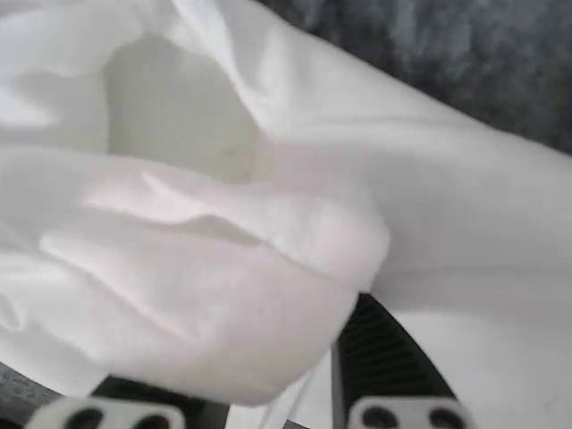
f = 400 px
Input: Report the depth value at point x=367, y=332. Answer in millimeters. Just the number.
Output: 129
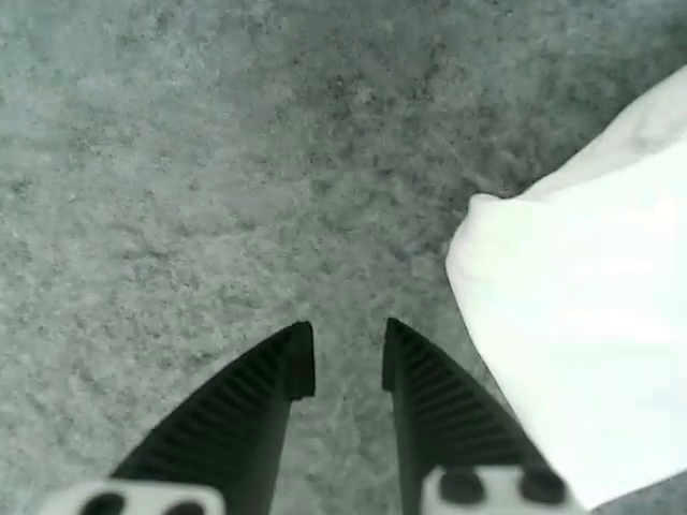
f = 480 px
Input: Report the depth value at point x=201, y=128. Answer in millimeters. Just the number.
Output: 170
